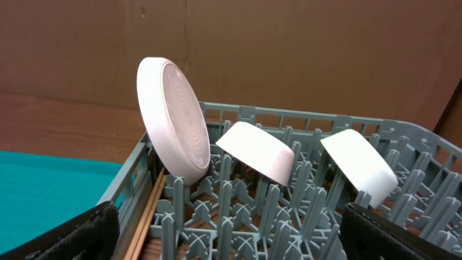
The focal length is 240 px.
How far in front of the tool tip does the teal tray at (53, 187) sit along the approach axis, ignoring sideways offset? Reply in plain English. The forward distance from the fingertips along the gripper's pointing direction to the teal tray at (53, 187) is 201 mm.
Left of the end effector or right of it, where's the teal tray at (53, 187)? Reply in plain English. To center on the teal tray at (53, 187), the arm must translate left.
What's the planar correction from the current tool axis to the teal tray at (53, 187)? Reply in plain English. To line the gripper up with the teal tray at (53, 187) in its own frame, it should move 258 mm left and 148 mm down.
